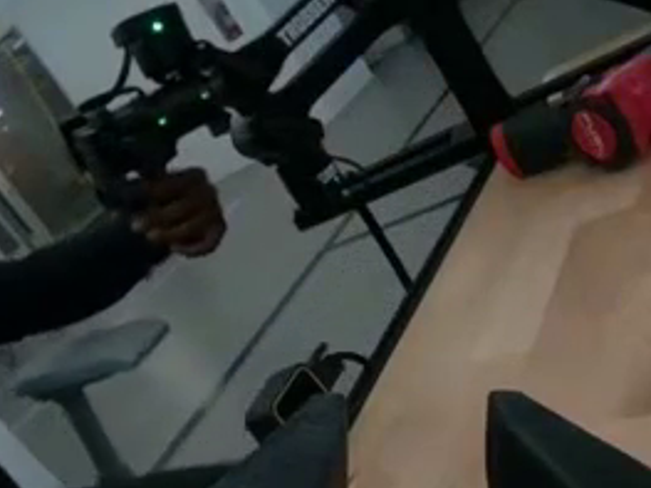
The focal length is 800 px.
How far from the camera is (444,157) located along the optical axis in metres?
0.831

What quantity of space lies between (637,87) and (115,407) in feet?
10.117

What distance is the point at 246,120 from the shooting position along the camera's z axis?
2.944 feet

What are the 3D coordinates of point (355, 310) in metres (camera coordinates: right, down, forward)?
(0.105, 0.232, 2.757)

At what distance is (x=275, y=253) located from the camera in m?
3.936

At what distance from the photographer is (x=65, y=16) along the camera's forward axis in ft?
17.866

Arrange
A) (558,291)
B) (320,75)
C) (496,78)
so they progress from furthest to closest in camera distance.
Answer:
(320,75)
(496,78)
(558,291)

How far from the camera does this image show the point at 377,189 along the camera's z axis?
0.893 metres

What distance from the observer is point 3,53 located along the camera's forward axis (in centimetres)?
530.4

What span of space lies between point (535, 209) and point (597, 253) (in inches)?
4.60

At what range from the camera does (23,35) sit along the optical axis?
17.790ft

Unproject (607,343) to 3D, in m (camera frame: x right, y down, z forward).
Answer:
(0.147, 0.052, 0.410)

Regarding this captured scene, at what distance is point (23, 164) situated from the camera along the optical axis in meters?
5.228

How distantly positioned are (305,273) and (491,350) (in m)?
2.947

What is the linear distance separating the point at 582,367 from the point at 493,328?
0.095m

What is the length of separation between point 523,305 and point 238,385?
2388mm

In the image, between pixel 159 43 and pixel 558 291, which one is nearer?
pixel 558 291

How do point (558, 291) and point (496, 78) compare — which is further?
point (496, 78)

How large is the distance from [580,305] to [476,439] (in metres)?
0.105

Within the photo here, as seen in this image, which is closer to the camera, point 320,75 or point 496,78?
point 496,78

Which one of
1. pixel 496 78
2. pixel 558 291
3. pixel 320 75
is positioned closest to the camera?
pixel 558 291

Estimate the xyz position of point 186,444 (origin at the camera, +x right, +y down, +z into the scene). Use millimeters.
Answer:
(-450, 657, 2612)

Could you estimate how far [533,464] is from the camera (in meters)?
0.084
